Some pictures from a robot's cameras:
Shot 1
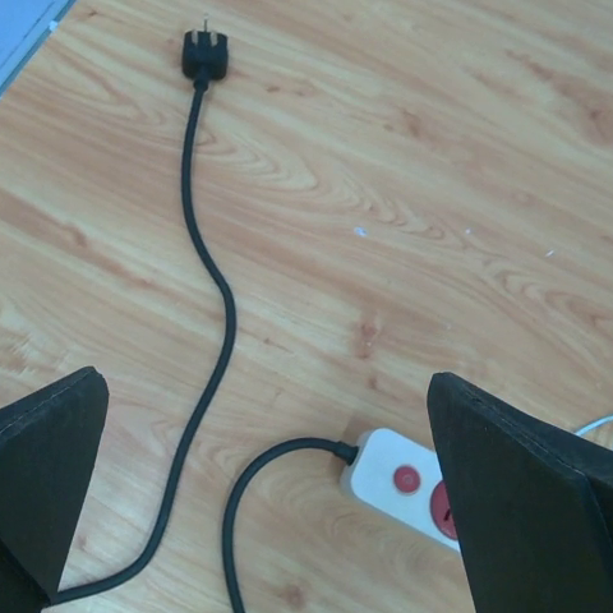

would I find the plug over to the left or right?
Left
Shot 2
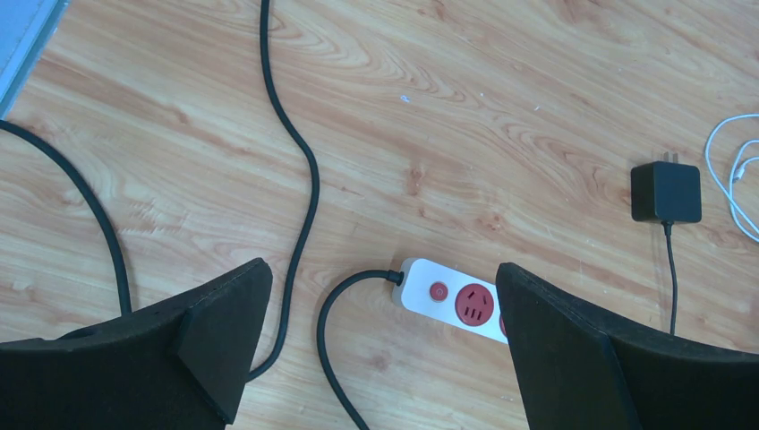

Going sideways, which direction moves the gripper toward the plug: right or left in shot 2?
Right
